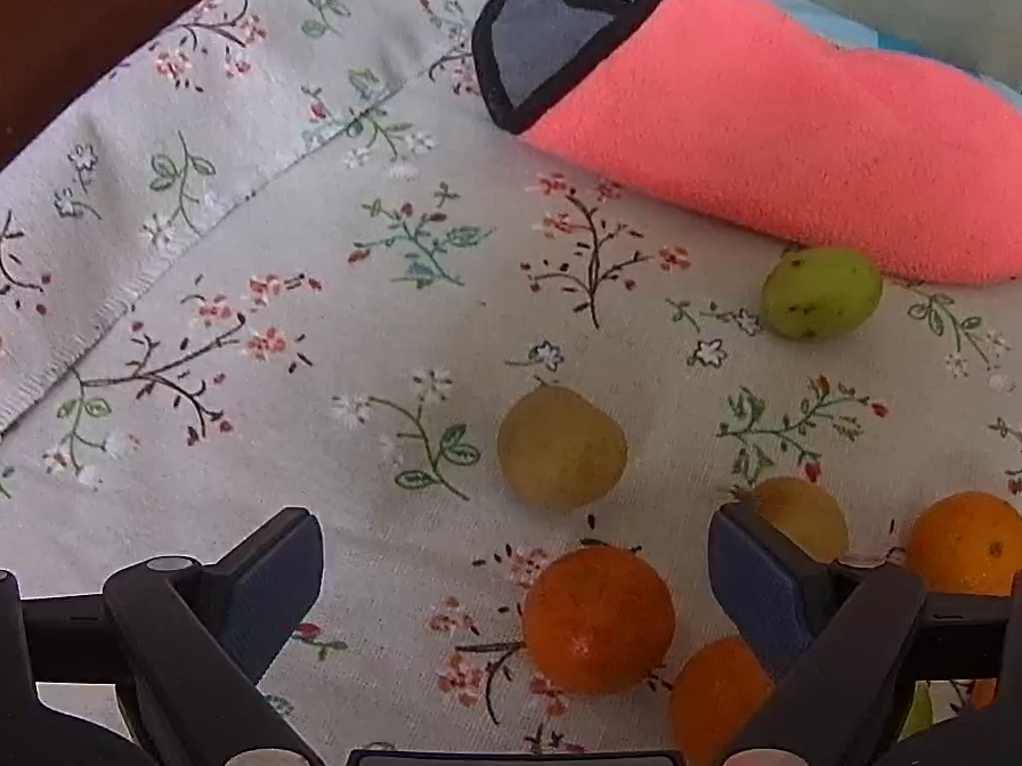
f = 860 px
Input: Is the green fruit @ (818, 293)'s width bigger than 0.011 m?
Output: Yes.
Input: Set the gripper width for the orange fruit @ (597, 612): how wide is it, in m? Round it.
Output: 0.03 m.
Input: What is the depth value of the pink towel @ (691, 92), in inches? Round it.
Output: 10 in.
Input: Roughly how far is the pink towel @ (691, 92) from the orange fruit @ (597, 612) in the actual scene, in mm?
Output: 170 mm.
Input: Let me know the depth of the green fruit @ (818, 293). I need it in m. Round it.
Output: 0.23 m.
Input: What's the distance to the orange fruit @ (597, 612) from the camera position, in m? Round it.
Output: 0.16 m.
